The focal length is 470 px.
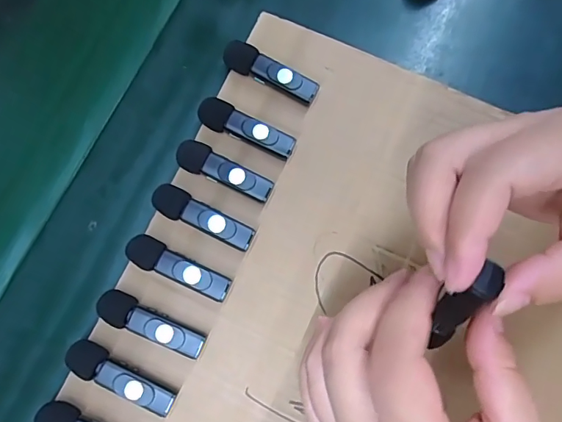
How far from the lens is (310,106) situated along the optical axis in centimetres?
30.9

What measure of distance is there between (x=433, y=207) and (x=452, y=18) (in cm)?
20.6

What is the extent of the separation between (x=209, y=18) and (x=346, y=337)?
0.805 feet

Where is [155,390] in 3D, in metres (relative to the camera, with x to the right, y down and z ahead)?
(-0.070, 0.100, 0.260)

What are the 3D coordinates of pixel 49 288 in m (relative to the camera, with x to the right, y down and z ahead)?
(-0.143, 0.048, 0.289)

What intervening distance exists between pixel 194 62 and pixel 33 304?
188 mm

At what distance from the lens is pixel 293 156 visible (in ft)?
0.988

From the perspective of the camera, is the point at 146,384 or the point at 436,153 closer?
the point at 436,153

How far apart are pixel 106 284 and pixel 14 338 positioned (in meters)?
0.064

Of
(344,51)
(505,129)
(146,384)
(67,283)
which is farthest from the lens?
(344,51)

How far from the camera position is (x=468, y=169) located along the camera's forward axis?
0.168 m

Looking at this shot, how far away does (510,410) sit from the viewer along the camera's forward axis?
174 millimetres

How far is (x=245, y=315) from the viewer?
0.283 metres

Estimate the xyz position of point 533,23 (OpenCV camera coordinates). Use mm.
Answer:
(174, -129, 325)

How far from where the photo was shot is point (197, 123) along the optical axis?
299 millimetres

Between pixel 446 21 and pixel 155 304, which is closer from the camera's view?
pixel 155 304

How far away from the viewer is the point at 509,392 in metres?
0.176

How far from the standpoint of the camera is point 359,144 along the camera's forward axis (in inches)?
11.98

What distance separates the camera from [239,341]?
28.0cm

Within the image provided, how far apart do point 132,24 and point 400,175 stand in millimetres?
241

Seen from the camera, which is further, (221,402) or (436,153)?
(221,402)

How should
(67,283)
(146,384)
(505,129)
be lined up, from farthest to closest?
1. (67,283)
2. (146,384)
3. (505,129)

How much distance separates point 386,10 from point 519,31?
0.301ft
